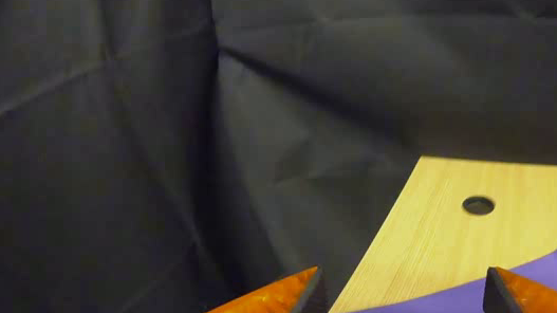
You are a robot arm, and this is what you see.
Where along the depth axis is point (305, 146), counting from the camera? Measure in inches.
31.9 inches
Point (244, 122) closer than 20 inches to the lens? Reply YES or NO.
NO
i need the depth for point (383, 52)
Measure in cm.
57.1 centimeters
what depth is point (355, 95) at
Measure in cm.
66.9 centimeters
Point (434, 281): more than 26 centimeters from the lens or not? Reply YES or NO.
YES
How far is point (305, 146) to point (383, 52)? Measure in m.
0.328 meters
